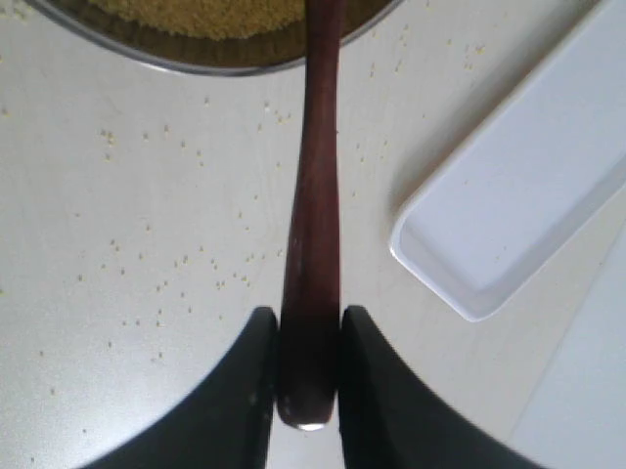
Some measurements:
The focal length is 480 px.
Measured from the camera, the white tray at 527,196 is 0.361 m away.
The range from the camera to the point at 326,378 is 0.103 m.
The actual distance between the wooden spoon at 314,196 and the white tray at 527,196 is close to 0.298 m.
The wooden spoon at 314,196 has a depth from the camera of 0.110 m.
